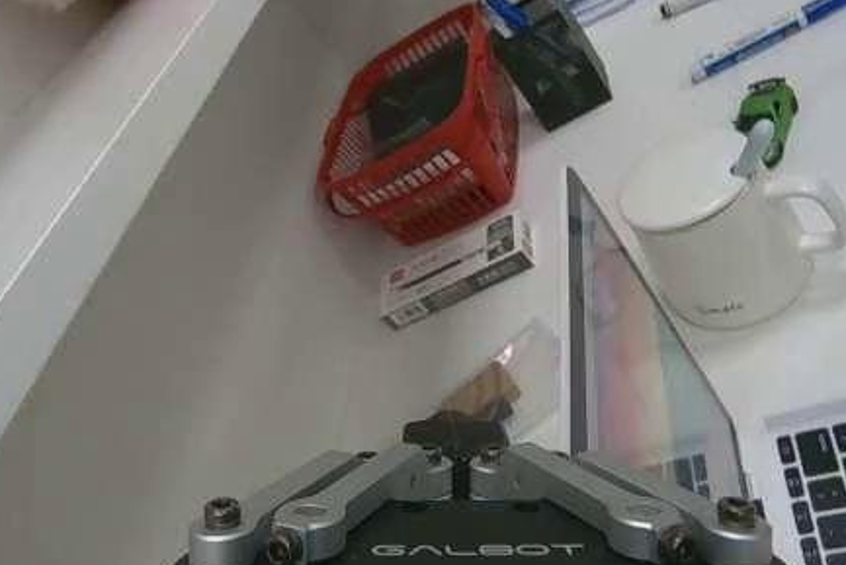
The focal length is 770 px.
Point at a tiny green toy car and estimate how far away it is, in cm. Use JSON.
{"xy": [768, 100], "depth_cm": 57.0}
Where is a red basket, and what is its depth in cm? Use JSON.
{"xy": [434, 186], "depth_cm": 70.2}
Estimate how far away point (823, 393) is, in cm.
41.6
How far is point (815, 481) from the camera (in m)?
0.376
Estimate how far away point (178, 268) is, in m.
0.566
